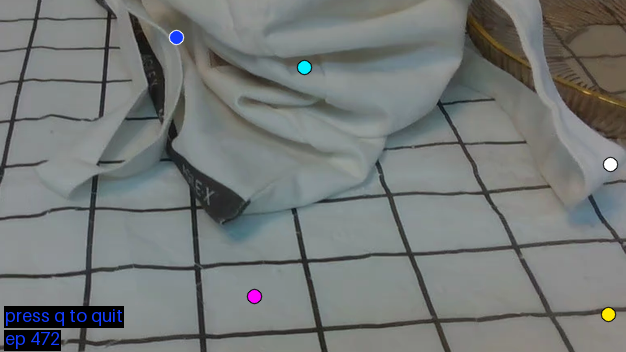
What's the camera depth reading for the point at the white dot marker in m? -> 0.325
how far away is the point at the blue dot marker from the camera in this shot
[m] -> 0.394
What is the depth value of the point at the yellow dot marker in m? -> 0.312
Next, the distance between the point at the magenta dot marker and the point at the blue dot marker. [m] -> 0.161
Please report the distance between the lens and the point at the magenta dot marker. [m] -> 0.304
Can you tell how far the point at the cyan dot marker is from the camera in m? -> 0.368
